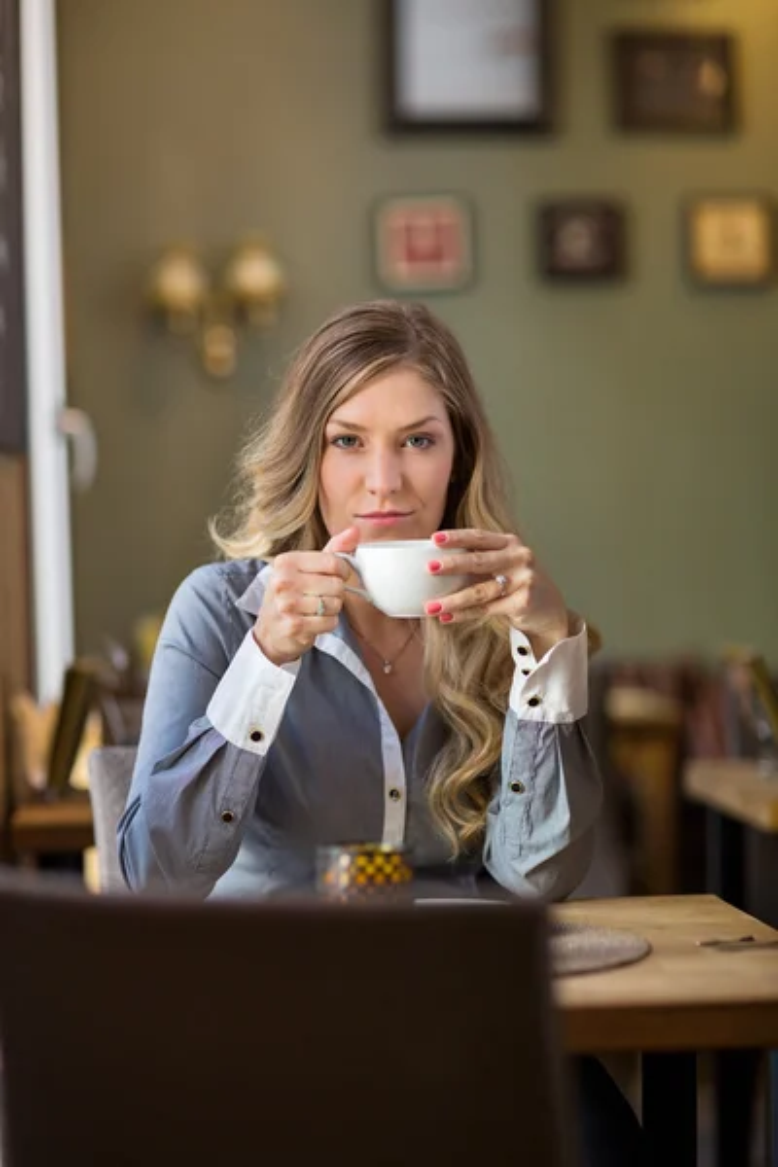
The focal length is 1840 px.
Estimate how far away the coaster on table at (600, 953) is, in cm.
155.3
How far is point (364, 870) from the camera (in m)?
1.593
